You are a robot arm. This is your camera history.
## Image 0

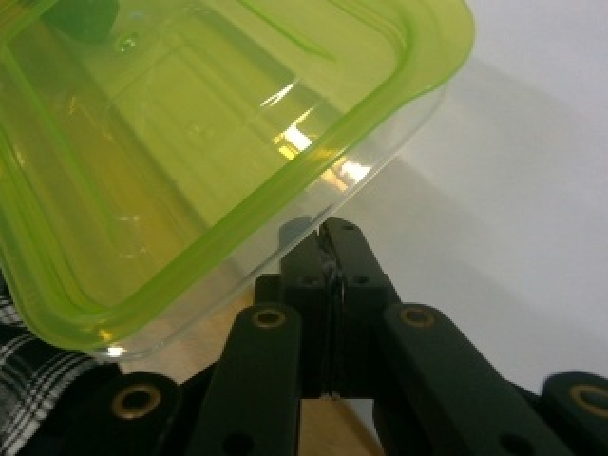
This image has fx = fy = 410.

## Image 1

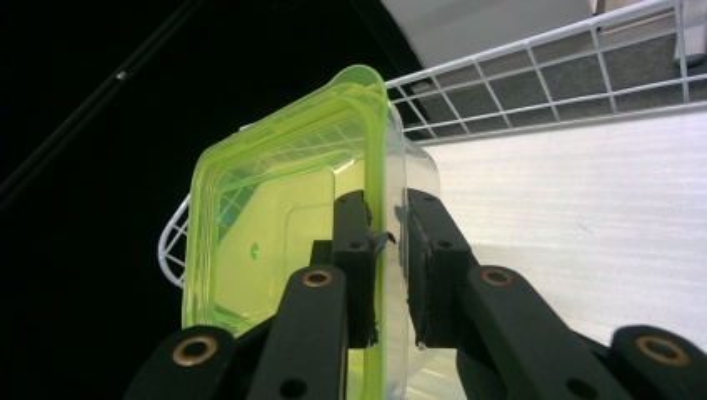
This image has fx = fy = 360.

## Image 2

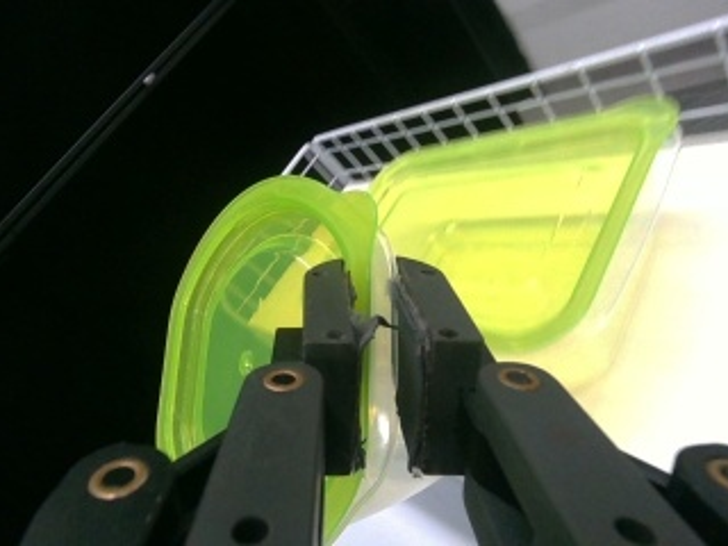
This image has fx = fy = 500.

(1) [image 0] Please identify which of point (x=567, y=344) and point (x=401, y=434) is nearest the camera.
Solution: point (x=401, y=434)
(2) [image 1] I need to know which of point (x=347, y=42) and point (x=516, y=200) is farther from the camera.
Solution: point (x=347, y=42)
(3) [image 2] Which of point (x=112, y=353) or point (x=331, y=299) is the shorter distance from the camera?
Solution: point (x=331, y=299)
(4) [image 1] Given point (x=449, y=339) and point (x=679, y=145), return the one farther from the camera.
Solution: point (x=679, y=145)
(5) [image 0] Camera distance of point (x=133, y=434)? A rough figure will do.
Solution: about 49 mm
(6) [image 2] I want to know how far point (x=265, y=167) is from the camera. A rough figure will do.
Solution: about 1285 mm
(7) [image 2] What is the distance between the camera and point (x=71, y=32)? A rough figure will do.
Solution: about 990 mm
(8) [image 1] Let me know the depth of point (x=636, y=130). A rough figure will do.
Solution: about 159 mm
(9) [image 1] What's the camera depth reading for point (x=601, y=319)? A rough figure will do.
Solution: about 127 mm
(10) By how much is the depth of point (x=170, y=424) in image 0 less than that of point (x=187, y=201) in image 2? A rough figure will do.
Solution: 1117 mm
